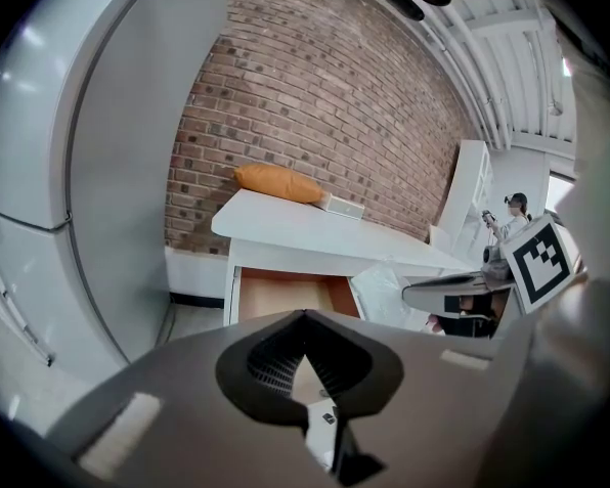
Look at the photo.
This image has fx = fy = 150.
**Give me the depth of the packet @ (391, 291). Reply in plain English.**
The distance from the camera to the packet @ (391, 291) is 0.180 metres.

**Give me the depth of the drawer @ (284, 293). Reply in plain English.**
The distance from the camera to the drawer @ (284, 293) is 0.422 metres.

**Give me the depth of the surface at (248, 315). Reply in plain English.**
The distance from the camera to the surface at (248, 315) is 0.340 metres.

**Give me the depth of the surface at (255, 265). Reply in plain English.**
The distance from the camera to the surface at (255, 265) is 0.275 metres.

